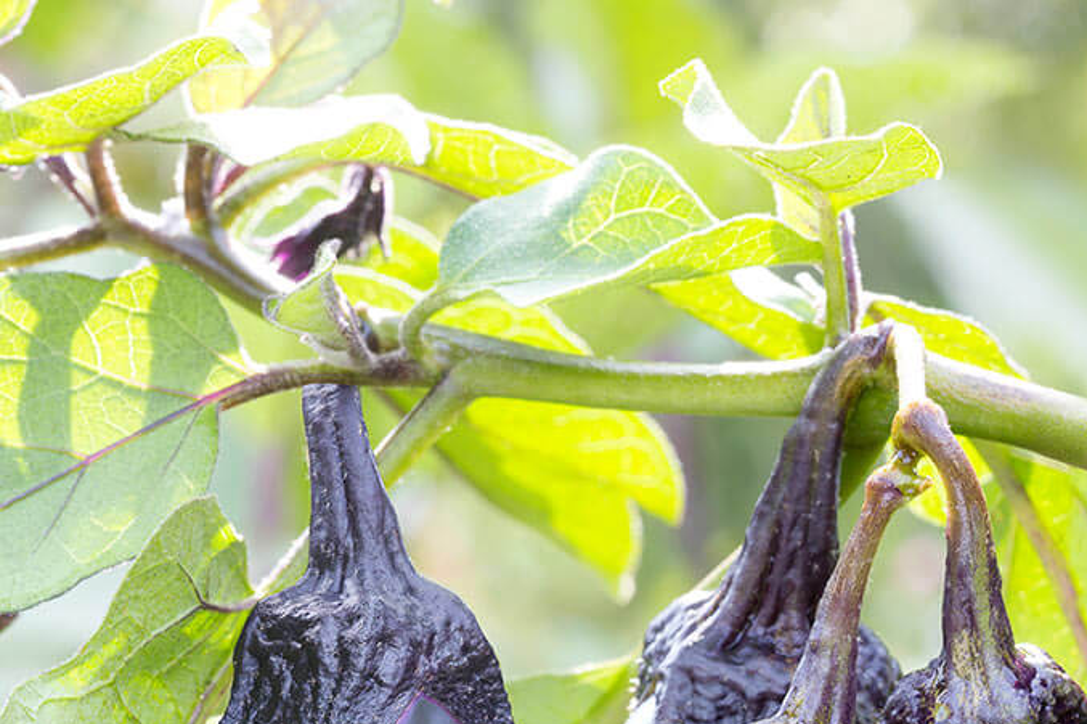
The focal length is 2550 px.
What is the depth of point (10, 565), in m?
0.465
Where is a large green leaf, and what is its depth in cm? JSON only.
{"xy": [374, 142], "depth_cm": 47.9}
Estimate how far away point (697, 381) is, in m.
0.497
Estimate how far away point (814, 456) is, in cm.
49.5
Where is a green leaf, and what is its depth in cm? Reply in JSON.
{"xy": [604, 235], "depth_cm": 47.0}
